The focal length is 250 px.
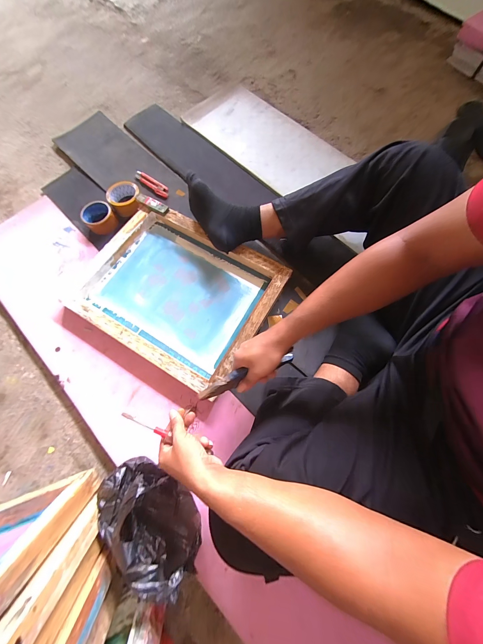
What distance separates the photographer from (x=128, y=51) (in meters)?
0.84

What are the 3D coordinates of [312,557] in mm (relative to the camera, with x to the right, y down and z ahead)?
(79, 255, 295)

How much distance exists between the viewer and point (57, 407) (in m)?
0.61

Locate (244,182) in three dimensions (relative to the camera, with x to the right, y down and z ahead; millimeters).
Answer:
(12, -469, 789)

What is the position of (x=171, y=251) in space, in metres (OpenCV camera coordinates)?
(-0.195, -0.203, 0.689)

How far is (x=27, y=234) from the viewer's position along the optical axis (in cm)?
71.3

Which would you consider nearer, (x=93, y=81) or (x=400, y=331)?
(x=400, y=331)

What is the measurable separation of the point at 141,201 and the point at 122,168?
0.588 feet

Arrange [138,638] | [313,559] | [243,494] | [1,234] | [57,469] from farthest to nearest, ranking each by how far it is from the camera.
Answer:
1. [1,234]
2. [57,469]
3. [138,638]
4. [243,494]
5. [313,559]

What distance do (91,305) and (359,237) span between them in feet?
2.38

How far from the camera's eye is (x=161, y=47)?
3.062ft

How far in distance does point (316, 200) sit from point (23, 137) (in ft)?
3.45

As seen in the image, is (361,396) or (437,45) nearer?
(361,396)

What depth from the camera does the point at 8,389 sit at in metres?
0.63

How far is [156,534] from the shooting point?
520 millimetres

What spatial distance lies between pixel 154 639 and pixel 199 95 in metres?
1.38

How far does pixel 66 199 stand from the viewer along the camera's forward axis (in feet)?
2.50

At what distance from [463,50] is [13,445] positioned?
5.898ft

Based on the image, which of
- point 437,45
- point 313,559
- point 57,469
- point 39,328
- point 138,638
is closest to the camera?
point 313,559

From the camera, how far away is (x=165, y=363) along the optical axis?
1.910 ft

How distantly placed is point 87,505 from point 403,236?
69.7 cm

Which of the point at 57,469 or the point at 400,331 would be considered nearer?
the point at 400,331

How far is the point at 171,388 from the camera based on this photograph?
1.970 ft
